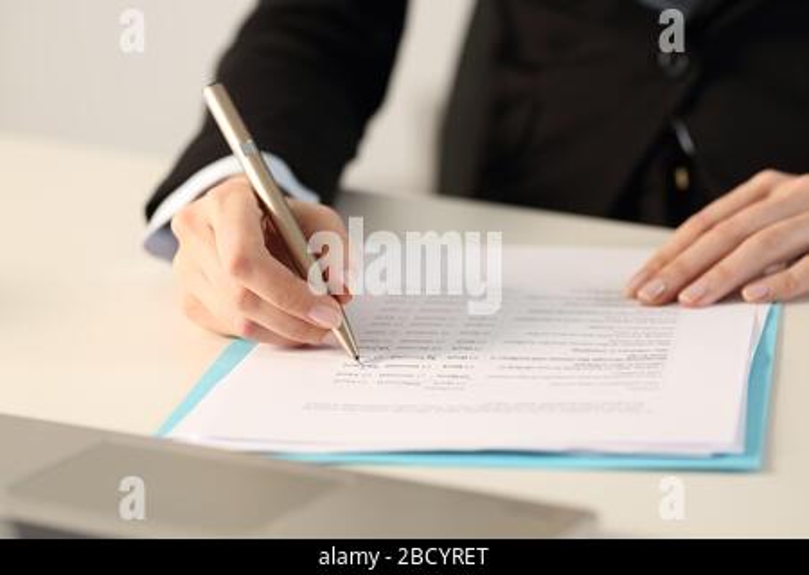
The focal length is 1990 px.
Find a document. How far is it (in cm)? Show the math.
Pixel: (500, 372)
Edge pixels: (177, 426), (754, 345)
Size in the image = √((754 - 177)² + (426 - 345)²) = 583 px
Physical size ≈ 21.7 cm
Distance from the camera = focal length × physical size / size in the image = 1990 × 21.7 / 583 = 74.1 cm
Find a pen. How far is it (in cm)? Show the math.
Pixel: (272, 198)
Edge pixels: (211, 87), (358, 360)
Size in the image = √((358 - 211)² + (360 - 87)²) = 310 px
Physical size ≈ 12.4 cm
Distance from the camera = focal length × physical size / size in the image = 1990 × 12.4 / 310 = 79.6 cm
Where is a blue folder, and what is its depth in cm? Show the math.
Pixel: (525, 457)
Edge pixels: (159, 430), (763, 430)
Size in the image = 763 - 159 = 604 px
Physical size ≈ 22.4 cm
Distance from the camera = focal length × physical size / size in the image = 1990 × 22.4 / 604 = 73.8 cm
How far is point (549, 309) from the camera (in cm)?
81.7
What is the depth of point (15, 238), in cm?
94.8
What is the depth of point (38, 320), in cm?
83.3
